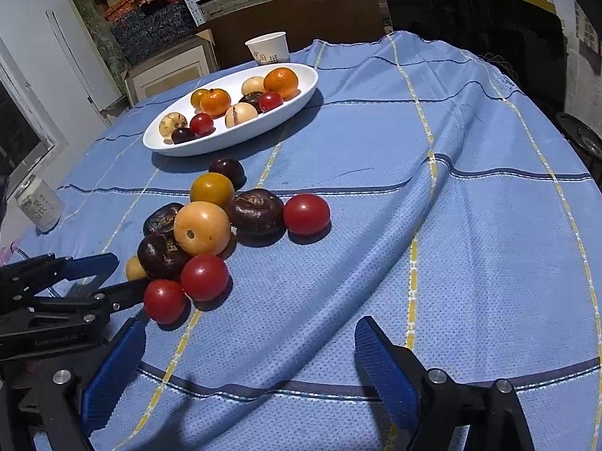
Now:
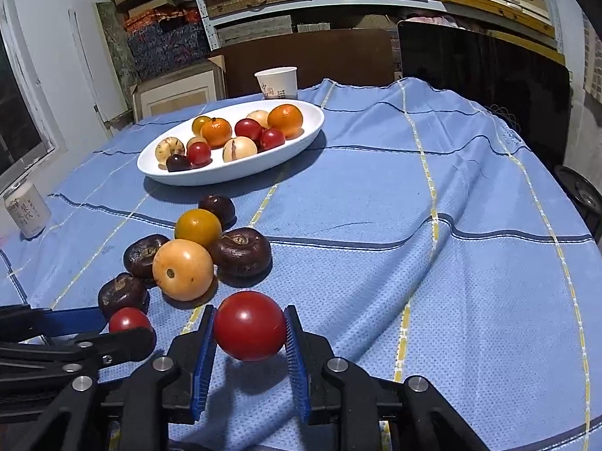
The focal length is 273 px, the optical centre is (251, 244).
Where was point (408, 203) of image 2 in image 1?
[406, 148]
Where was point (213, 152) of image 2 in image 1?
[215, 121]
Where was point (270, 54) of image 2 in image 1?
[257, 22]
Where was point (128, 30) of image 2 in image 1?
[110, 19]
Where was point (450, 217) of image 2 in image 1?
[447, 157]
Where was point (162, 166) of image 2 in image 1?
[168, 140]
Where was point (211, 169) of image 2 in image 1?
[216, 136]
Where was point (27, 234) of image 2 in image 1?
[43, 229]
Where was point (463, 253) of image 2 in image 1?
[463, 190]
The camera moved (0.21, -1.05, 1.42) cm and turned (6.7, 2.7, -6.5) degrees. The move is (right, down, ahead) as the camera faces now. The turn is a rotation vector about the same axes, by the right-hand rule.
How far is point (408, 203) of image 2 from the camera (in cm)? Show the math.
In image 1: (406, 148)
Lens distortion: too large to triangulate
Estimated depth ≈ 20.9 cm
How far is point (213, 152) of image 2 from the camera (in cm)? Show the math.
In image 1: (215, 121)
Lens distortion: too large to triangulate
Estimated depth ≈ 35.8 cm
